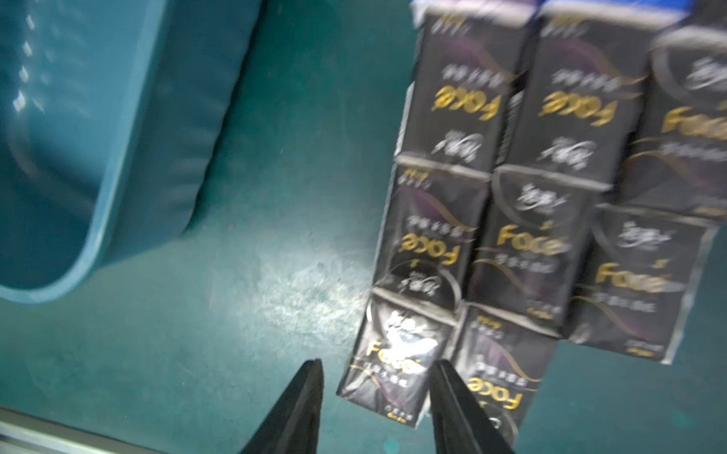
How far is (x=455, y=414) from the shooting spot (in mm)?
68

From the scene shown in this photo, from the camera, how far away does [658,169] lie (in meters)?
0.117

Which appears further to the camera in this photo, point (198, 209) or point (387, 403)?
point (198, 209)

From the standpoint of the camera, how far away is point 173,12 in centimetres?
10.8

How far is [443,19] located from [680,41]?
0.095m

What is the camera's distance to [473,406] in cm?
6.9

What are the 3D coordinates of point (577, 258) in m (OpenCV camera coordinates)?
(0.100, 0.014, 0.127)

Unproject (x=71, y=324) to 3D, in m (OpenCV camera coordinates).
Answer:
(-0.226, 0.070, 0.208)

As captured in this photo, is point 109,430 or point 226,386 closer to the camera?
point 226,386

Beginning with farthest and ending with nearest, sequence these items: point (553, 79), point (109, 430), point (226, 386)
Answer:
point (109, 430) > point (226, 386) > point (553, 79)

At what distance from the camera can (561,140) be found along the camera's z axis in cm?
12.1

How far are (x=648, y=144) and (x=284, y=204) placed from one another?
0.181 meters

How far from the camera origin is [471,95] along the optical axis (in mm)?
124

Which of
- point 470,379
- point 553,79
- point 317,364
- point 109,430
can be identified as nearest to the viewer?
point 317,364

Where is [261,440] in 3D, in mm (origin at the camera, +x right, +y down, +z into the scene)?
(-26, 51, 68)

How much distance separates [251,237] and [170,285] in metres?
0.072

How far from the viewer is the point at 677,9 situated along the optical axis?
0.109 m

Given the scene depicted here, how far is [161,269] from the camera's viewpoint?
0.623ft

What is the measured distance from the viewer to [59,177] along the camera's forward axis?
192 millimetres

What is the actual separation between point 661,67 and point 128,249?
25.4cm

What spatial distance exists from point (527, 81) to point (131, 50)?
23.4 centimetres

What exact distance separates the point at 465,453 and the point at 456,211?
9.2 cm

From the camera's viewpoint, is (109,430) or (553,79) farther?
(109,430)
